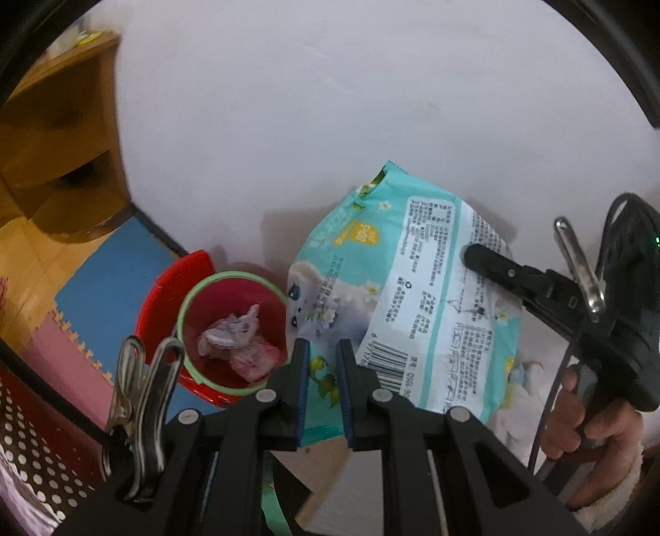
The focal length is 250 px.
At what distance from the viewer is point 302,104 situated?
0.272 meters

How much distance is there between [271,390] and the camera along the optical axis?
8.1cm

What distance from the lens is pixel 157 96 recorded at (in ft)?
1.060

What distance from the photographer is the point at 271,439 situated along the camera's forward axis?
6.6 centimetres

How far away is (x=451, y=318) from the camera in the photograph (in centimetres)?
15.0

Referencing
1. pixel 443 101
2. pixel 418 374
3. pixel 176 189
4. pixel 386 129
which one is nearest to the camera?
pixel 418 374

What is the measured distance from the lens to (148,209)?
722 millimetres

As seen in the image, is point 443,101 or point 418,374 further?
point 443,101

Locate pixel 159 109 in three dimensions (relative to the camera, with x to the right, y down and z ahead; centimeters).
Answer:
(-34.1, -36.0, 35.0)

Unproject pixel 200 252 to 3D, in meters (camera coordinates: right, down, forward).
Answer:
(-0.258, -0.060, 0.490)

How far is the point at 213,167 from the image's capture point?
43.5 cm

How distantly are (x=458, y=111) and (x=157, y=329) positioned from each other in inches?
24.41

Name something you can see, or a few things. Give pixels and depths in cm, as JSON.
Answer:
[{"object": "green-rimmed red plastic bin", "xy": [215, 326], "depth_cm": 54.7}, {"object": "crinkly teal plastic wipes packet", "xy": [413, 305], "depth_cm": 15.0}]

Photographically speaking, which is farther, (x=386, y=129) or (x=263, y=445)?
(x=386, y=129)

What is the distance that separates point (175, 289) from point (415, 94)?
0.530 meters

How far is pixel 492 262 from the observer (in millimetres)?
149

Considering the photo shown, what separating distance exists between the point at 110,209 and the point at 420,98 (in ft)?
3.504

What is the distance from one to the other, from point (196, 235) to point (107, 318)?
50.8 cm
